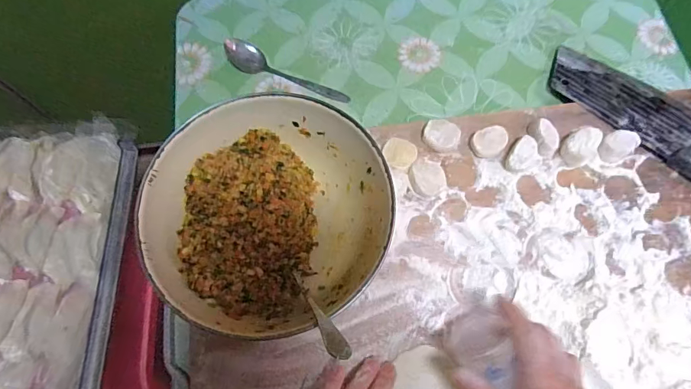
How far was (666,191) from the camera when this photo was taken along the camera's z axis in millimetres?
429

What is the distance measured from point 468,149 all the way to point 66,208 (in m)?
0.448

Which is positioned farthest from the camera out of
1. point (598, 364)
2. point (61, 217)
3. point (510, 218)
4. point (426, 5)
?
point (426, 5)

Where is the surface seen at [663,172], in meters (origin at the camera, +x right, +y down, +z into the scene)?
(0.323, -0.022, 0.435)

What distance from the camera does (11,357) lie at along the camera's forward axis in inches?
16.83

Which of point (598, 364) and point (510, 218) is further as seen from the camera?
point (510, 218)

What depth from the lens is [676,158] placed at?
1.406 feet

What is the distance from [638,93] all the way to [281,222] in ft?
1.360

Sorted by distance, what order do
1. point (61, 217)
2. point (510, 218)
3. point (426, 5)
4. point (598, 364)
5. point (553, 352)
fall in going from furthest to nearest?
point (426, 5) > point (61, 217) > point (510, 218) > point (598, 364) > point (553, 352)

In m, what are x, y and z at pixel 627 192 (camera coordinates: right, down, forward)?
(0.283, -0.002, 0.430)

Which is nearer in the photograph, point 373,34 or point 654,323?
point 654,323

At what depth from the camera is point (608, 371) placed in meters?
0.364

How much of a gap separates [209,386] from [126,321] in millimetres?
180

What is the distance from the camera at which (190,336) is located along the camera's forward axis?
390mm

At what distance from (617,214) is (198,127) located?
16.06 inches

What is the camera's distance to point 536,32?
0.522 meters

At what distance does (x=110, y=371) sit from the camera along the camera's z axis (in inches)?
18.87

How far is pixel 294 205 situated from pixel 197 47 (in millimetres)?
268

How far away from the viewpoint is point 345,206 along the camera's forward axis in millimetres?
422

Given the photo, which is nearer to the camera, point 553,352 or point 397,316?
point 553,352

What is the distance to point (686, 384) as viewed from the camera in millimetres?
366

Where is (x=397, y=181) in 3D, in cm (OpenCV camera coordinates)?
(5.2, -1.3, 42.7)

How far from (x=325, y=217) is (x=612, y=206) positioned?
0.286 meters
